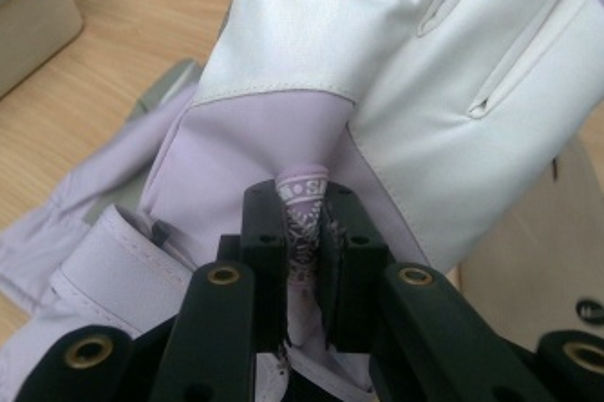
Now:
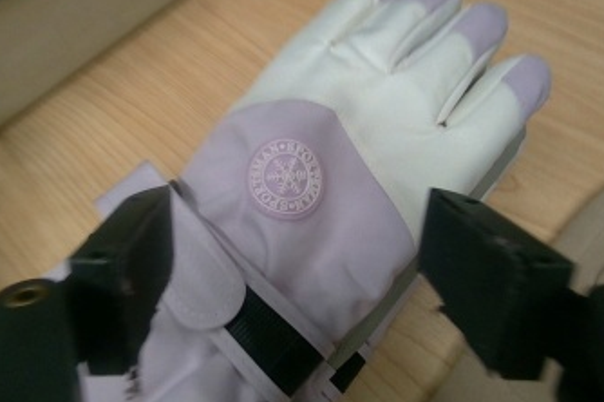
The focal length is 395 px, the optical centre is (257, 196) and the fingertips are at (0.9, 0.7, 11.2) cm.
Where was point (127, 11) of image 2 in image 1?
[9, 68]
